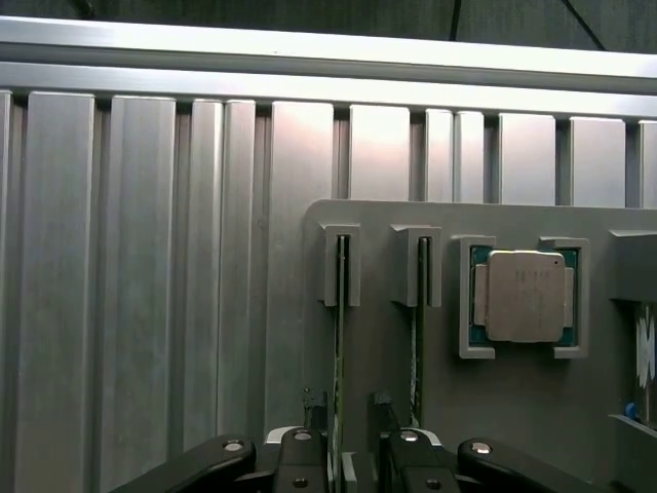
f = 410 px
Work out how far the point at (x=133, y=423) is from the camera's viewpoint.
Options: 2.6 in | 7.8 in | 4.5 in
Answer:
7.8 in
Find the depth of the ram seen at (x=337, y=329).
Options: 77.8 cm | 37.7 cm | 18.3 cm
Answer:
18.3 cm
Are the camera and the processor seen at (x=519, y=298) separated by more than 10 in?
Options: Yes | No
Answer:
No
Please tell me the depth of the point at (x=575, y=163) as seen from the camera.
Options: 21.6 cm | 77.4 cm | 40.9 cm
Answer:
21.6 cm
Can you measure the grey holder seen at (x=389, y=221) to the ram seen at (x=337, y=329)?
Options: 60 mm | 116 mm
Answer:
60 mm
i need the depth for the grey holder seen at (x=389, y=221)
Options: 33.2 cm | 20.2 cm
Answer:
20.2 cm
